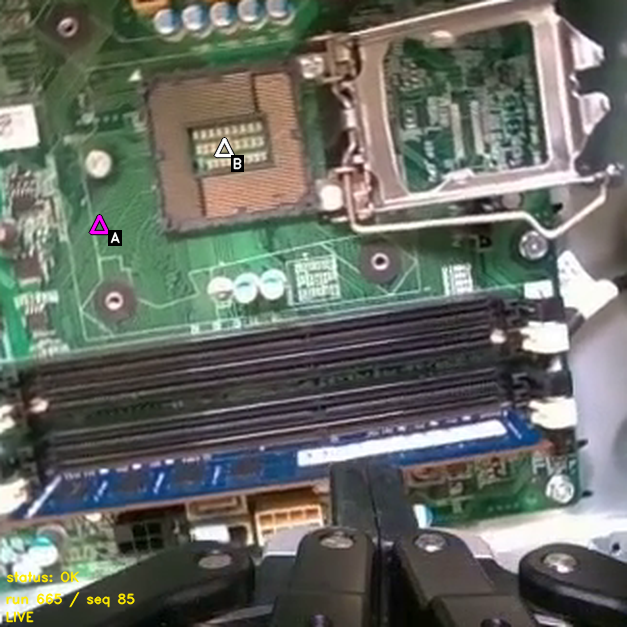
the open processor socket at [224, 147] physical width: 3.9 cm.
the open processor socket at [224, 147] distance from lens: 20.9 cm.
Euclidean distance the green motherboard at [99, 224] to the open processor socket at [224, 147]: 4.1 cm.
